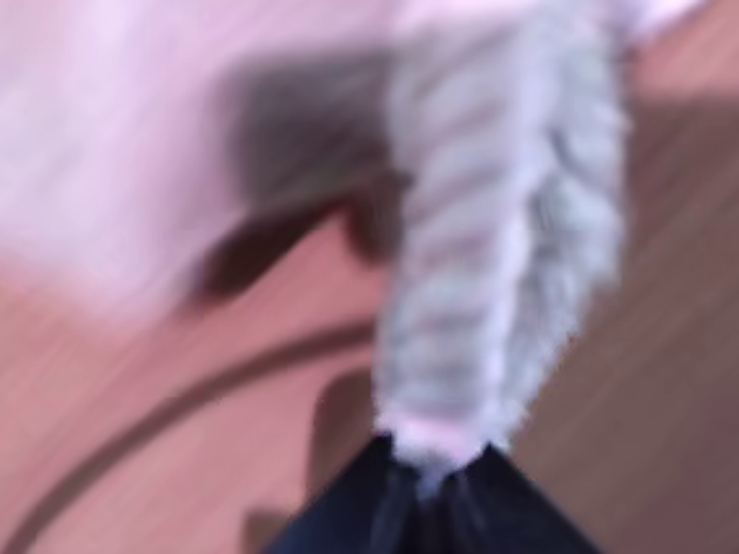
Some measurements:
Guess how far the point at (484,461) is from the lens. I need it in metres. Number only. 0.119
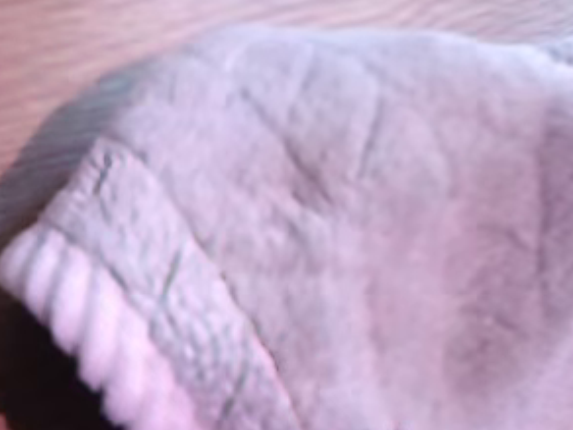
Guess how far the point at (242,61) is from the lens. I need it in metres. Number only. 0.151
